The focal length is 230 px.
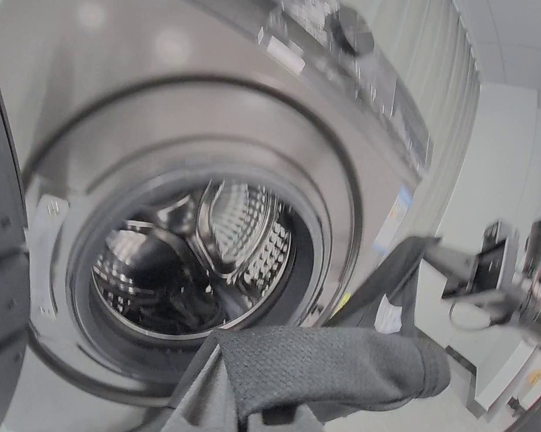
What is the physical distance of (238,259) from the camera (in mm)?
618

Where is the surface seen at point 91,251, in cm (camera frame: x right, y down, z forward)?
(-15.2, 3.0, 15.4)

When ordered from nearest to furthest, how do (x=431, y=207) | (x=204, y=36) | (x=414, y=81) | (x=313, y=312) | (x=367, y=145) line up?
(x=204, y=36)
(x=367, y=145)
(x=313, y=312)
(x=414, y=81)
(x=431, y=207)

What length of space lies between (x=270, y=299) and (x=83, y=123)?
1.125 ft

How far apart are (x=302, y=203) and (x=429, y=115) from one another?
62.47 inches

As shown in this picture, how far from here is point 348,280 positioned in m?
0.351

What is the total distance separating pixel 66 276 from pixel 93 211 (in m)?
0.070

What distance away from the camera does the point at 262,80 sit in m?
0.176

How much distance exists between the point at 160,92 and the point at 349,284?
366 millimetres

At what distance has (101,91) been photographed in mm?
118

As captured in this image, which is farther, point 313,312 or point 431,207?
point 431,207

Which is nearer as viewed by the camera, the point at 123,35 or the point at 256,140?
the point at 123,35

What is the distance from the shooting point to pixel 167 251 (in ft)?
1.625

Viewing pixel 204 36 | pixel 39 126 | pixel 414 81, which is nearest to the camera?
pixel 39 126

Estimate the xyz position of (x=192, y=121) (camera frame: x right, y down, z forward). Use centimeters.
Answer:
(-6.3, -8.0, 17.1)

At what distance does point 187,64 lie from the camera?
142 millimetres

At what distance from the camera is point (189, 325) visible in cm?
37.4

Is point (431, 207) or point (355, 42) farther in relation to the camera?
point (431, 207)

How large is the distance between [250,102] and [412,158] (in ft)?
0.904

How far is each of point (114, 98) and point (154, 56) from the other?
43 millimetres

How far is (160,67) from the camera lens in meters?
0.133

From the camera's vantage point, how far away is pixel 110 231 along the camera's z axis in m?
0.158

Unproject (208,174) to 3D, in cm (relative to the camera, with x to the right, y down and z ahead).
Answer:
(-5.3, -3.6, 18.7)
